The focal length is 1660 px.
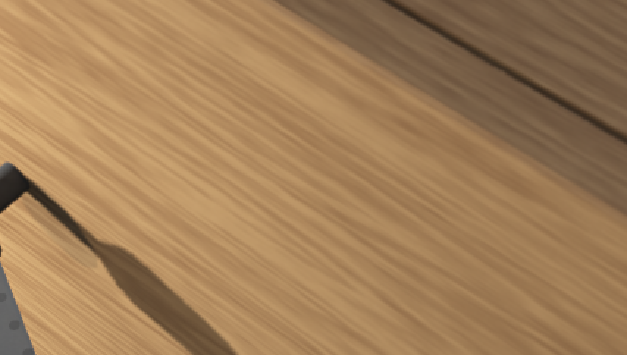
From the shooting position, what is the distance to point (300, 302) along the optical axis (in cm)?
38.4

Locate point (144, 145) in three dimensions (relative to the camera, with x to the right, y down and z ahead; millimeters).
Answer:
(-39, -7, 387)

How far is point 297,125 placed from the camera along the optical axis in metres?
0.326

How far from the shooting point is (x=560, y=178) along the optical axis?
0.900ft

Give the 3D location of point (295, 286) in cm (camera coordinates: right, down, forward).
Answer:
(-0.4, 2.5, 37.9)

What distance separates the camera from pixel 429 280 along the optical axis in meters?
0.331

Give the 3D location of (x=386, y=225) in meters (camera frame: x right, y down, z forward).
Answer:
(0.015, 0.009, 0.328)

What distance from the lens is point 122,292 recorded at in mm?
468

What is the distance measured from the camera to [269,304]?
0.398m

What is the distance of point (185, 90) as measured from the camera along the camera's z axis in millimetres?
351

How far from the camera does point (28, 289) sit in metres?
0.531

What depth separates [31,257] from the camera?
50.6cm
